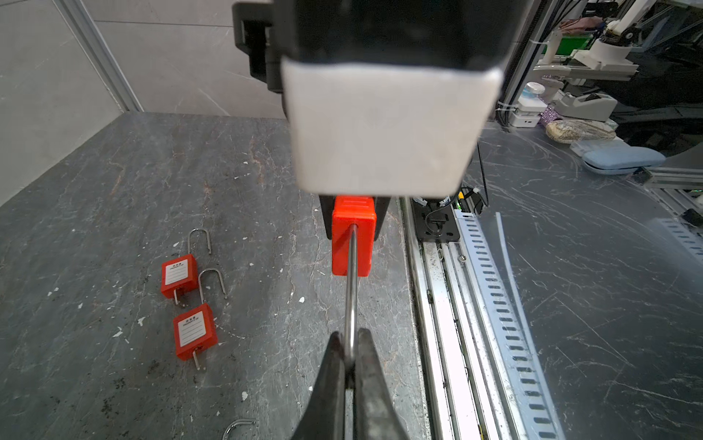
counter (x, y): (114, 190)
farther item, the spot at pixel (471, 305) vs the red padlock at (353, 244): the spot at pixel (471, 305)
